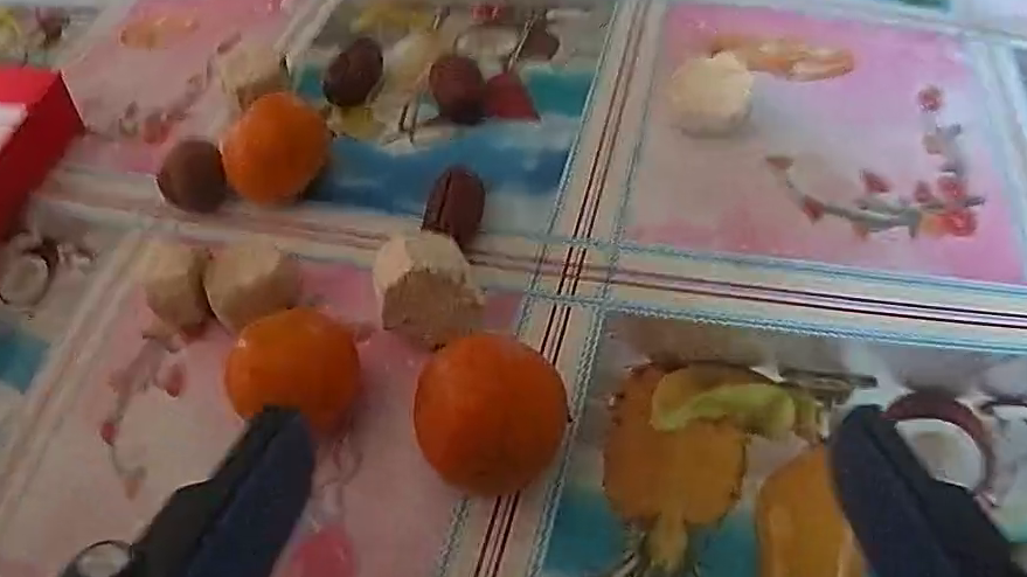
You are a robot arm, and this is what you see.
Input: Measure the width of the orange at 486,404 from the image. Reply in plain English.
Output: 3.1 cm or so.
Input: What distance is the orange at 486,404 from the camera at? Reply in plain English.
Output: Looks like 13.0 cm.
